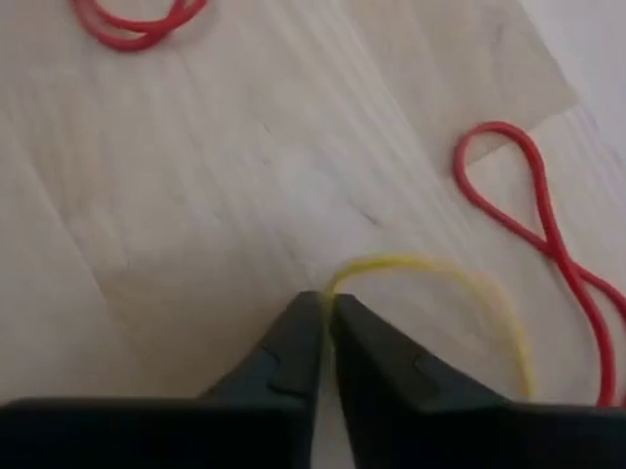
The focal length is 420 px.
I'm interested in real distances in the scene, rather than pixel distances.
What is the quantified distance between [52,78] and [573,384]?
0.142m

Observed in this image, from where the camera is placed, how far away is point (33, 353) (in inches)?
3.41

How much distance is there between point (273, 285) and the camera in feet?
0.315

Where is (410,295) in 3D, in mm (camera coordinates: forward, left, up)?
(101, -23, -14)

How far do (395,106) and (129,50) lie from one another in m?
0.063

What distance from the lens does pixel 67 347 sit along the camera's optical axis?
0.088 metres

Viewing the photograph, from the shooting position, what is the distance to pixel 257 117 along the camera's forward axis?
0.320ft

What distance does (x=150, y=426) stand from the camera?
1.34 inches

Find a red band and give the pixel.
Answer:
[565, 266]

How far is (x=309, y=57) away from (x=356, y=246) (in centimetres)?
4.6

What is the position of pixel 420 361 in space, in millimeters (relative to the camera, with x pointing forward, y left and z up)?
(71, -18, -21)

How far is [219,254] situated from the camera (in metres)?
0.094

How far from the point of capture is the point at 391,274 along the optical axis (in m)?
0.101

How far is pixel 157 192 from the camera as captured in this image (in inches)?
3.66

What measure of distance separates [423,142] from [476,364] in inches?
2.16

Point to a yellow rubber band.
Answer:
[457,293]

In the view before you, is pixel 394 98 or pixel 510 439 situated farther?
pixel 394 98

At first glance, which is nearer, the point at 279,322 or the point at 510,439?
the point at 510,439

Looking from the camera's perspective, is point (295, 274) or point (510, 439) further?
point (295, 274)
